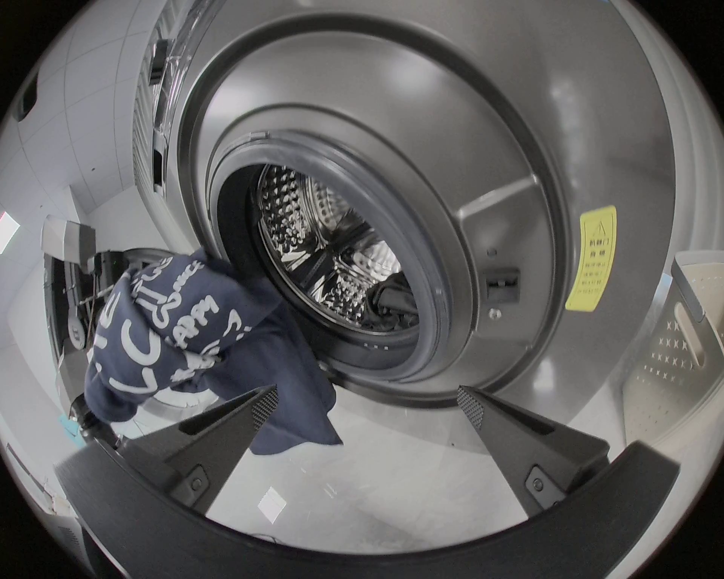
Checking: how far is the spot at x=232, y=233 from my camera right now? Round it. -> 24 cm
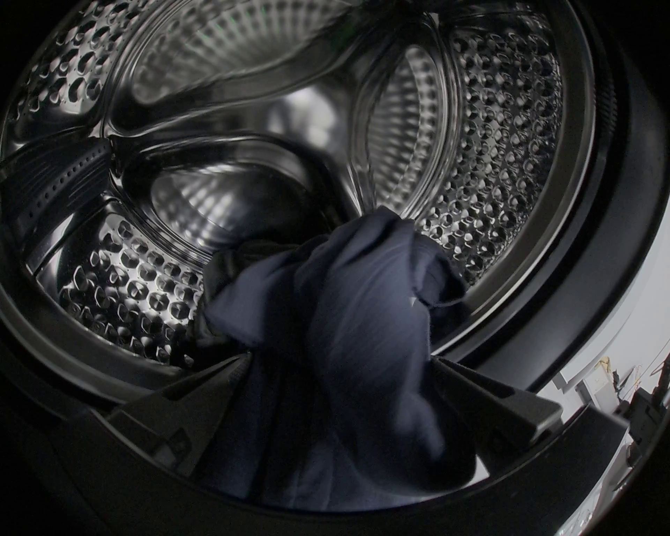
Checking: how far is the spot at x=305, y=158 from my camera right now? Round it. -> 19 cm
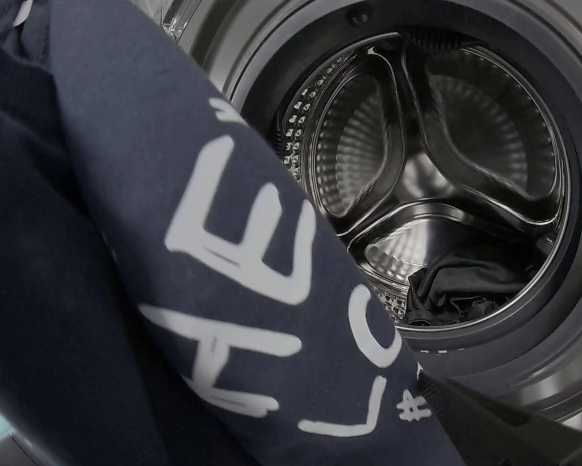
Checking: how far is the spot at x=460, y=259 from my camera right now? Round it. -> 23 cm
